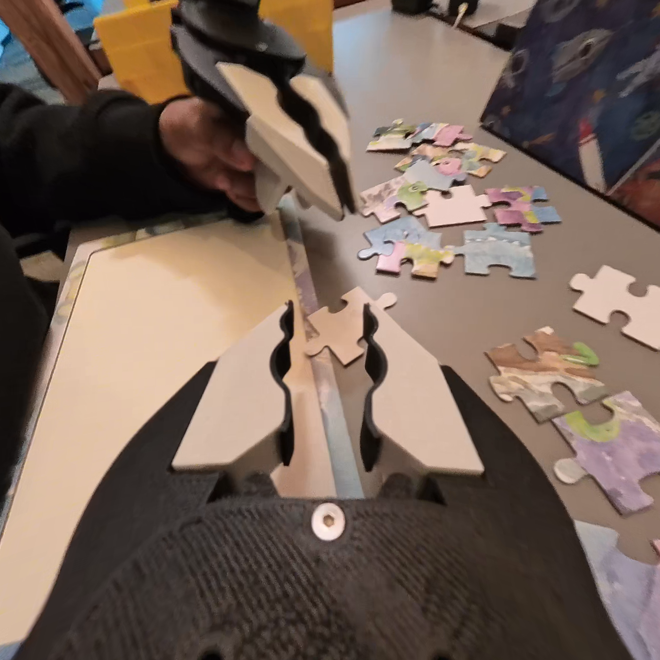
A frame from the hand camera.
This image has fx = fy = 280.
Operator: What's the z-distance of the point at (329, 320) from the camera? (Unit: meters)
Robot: Looks like 0.196 meters.
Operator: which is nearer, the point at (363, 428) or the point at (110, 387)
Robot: The point at (363, 428) is nearer.
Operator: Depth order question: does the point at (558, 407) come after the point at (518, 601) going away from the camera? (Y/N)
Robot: Y
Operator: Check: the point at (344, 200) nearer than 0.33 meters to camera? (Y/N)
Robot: Y
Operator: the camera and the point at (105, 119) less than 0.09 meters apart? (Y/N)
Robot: N
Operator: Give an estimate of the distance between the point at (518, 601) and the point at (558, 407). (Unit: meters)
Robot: I get 0.147 meters.
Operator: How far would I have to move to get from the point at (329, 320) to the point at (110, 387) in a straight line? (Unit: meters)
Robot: ~0.157 meters
